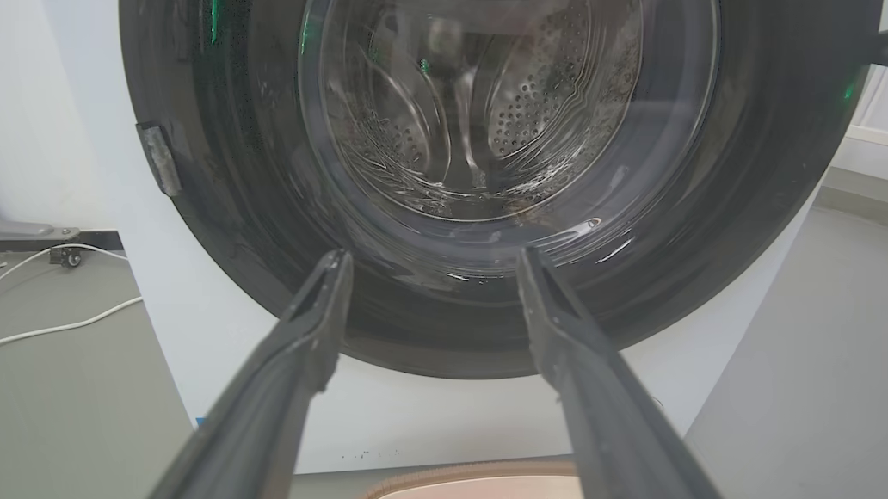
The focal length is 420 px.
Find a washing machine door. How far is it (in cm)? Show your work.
Location: (239, 196)
Opposite edges: (146, 159), (830, 159)
Size in pixels = 830 - 146 = 684 px
Real size ~ 49.2 cm
Distance from the camera = focal length * real size / size in pixels = 420 * 49.2 / 684 = 30.2 cm
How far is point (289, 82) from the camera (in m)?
0.290
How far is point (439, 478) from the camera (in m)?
0.405
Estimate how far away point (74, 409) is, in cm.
62.7
